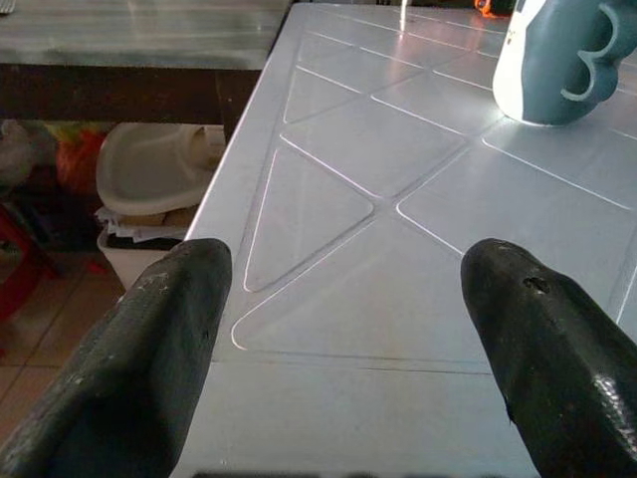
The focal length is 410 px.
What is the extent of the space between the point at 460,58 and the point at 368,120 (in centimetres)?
22.1

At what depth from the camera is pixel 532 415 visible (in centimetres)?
7.0

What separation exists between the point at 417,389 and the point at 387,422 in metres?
0.016

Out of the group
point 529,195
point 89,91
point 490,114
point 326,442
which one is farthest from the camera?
point 89,91

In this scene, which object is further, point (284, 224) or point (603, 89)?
point (603, 89)

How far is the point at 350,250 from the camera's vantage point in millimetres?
183

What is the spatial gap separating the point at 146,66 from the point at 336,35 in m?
0.239

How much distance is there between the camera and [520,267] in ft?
0.269

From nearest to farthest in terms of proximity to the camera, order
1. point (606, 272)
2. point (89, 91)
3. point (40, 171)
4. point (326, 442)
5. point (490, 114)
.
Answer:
point (326, 442)
point (606, 272)
point (490, 114)
point (89, 91)
point (40, 171)

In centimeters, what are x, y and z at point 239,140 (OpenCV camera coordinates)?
(-5.4, -6.5, 27.2)

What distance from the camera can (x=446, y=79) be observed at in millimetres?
390

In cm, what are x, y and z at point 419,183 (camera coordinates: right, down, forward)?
(5.7, -3.1, 23.2)

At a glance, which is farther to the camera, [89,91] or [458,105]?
[89,91]

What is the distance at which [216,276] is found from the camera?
91 millimetres

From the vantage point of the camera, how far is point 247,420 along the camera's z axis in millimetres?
118

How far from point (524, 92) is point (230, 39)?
0.353 meters

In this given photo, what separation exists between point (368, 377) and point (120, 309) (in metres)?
0.088

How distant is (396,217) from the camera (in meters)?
0.205

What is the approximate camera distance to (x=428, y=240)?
0.191 meters

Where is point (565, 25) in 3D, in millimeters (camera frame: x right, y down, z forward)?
(152, -132, 250)

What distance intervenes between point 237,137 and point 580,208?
21.3cm

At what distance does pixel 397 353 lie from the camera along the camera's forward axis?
14.0cm

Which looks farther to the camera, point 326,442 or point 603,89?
point 603,89
